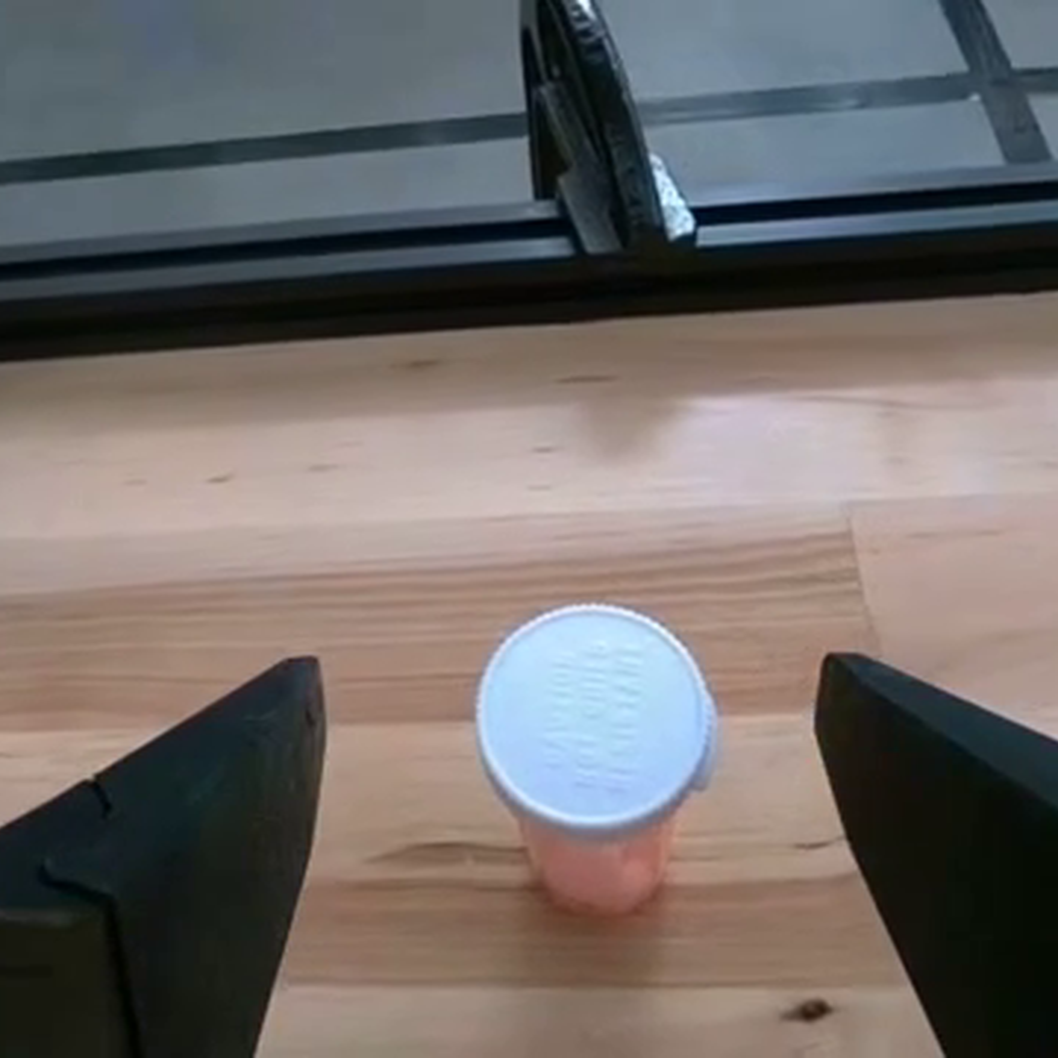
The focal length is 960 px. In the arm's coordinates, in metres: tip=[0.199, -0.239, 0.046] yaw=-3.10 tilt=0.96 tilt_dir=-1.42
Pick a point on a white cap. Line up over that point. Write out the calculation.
White cap: pixel (598, 715)
Spot straight below the gripper: (587, 692)
Gap right in the picture: about 0.001 m
Gap up in the picture: about -0.003 m
Picture right, in the arm's axes = (cos(yaw), sin(yaw)) = (cos(-3.10), sin(-3.10)) = (-0.999, -0.042)
Picture up, in the arm's axes = (-sin(yaw), cos(yaw)) = (0.042, -0.999)
Move = gap right * picture right + gap up * picture up = 0.001 * (-0.999, -0.042) + (-0.003) * (0.042, -0.999) = (-0.001, 0.003) m
Target = tip + move = (0.199, -0.239) + (-0.001, 0.003) = (0.198, -0.236) m
Length of the move = sqrt((-0.001)^2 + 0.003^2) = 0.003 m
Lined up before the move (within 0.02 m)? 0.003 < 0.02, so yes
